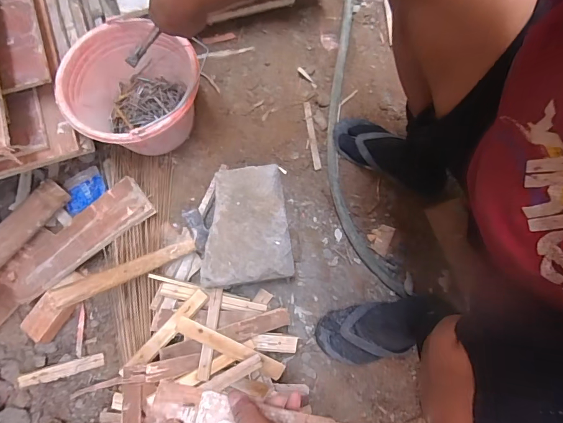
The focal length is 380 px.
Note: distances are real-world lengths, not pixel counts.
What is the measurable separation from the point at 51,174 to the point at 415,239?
79.4 cm

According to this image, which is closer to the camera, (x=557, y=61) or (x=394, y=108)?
(x=557, y=61)

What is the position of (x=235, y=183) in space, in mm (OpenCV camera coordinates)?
(-84, -52, 693)

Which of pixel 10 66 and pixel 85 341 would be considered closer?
pixel 10 66

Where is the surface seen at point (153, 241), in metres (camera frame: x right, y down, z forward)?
(-0.262, 0.060, 0.767)

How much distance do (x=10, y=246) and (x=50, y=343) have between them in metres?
0.206

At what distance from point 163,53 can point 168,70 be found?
0.160 feet

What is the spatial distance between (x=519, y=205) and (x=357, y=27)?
743 mm

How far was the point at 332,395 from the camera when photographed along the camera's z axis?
2.288 feet

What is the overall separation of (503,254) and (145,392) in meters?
0.546

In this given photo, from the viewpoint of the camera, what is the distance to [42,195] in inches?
29.58

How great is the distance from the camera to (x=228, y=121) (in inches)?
33.16

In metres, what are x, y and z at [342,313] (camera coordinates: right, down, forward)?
(0.114, 0.192, 0.704)

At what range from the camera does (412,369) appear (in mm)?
719

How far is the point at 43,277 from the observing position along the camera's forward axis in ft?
2.386

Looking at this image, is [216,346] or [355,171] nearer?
[216,346]

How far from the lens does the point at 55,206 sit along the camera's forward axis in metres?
0.756

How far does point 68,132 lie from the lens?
2.253ft

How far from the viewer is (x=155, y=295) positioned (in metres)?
0.707

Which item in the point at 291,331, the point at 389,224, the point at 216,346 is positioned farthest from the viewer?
the point at 389,224

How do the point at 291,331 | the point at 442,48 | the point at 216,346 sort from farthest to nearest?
1. the point at 291,331
2. the point at 216,346
3. the point at 442,48

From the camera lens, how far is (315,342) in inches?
28.30

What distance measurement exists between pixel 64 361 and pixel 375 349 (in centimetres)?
59.3
